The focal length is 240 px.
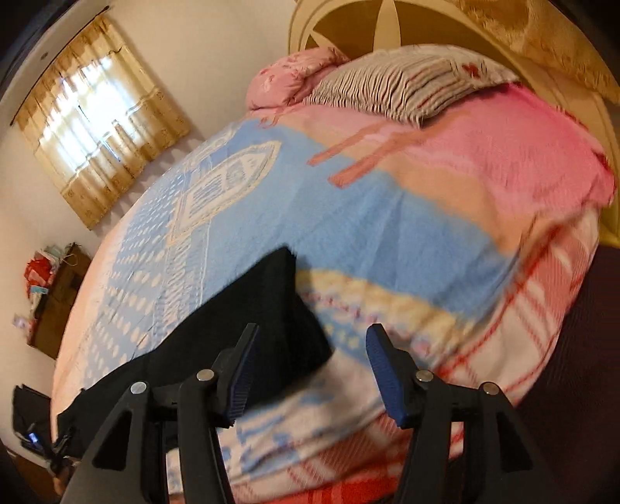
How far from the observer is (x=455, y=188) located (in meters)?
0.16

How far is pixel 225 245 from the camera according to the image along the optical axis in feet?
1.08

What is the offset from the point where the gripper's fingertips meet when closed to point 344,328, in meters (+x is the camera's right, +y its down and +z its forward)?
(0.018, 0.001, 0.013)

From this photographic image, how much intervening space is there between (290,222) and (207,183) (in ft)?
1.52

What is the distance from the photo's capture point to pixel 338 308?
15.5 centimetres

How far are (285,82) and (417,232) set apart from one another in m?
0.99

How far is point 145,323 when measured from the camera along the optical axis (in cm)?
33.0

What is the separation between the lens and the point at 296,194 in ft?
1.02

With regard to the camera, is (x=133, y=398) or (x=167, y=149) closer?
(x=133, y=398)

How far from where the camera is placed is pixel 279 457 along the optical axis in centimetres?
11.2

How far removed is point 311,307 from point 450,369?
102mm

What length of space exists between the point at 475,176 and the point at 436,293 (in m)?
0.12

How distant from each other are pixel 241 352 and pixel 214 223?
1.204 ft

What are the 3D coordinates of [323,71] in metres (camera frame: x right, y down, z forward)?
(0.048, -0.862, 0.782)

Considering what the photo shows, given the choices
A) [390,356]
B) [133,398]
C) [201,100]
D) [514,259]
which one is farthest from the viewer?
[201,100]

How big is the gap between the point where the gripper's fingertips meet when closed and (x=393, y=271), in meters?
0.07

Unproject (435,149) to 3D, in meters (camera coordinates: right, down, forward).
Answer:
(0.144, -0.138, 0.225)

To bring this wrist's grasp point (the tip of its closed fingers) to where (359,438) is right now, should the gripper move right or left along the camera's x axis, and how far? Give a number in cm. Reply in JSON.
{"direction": "right", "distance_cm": 2.4}

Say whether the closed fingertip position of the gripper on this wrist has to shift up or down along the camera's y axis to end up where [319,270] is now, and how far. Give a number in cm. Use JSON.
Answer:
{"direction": "up", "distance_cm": 3.5}

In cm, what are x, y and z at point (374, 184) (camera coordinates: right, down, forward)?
(6.4, -8.5, 22.7)

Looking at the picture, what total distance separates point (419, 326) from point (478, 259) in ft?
0.18

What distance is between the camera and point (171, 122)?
1595 millimetres

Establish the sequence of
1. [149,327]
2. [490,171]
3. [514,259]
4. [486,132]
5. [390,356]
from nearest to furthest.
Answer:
1. [390,356]
2. [514,259]
3. [490,171]
4. [486,132]
5. [149,327]

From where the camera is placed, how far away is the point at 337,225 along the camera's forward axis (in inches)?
8.45

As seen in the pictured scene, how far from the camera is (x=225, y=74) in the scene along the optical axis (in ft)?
5.07

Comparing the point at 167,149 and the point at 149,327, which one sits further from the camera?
the point at 167,149
